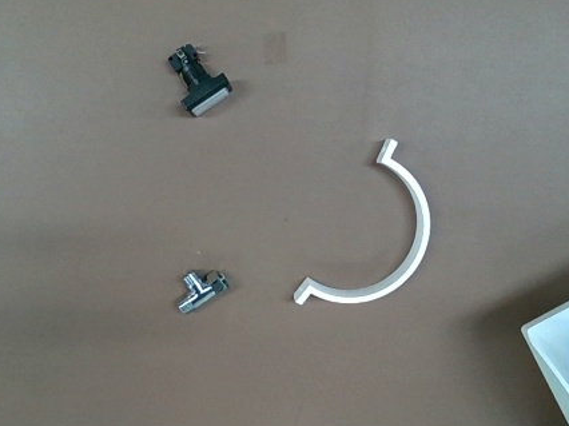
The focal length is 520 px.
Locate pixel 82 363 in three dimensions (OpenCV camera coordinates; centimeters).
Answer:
(-22.9, 17.0, 55.8)

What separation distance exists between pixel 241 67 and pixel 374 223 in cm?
21.2

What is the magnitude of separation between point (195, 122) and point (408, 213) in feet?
0.791

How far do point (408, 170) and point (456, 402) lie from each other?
27.1 cm

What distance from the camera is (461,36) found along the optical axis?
54.0 centimetres

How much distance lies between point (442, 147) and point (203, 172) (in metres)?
0.248

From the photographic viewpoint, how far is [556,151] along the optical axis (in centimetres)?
56.0

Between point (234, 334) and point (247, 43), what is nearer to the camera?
point (247, 43)

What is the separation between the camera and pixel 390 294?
22.42 inches

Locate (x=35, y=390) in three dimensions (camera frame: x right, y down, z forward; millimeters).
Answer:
(-286, 204, 558)

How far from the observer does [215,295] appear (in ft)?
1.824

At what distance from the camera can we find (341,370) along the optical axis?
1.892 ft

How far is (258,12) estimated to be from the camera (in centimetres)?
52.5

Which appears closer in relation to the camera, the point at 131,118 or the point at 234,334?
the point at 131,118

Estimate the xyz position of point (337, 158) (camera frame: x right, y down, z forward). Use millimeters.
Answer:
(53, -56, 547)

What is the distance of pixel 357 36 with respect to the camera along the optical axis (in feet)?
1.751

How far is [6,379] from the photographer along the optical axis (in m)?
0.555

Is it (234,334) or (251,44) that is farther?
(234,334)

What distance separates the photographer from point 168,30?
521 mm

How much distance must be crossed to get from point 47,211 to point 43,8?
0.667 feet

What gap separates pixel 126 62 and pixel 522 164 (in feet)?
1.379
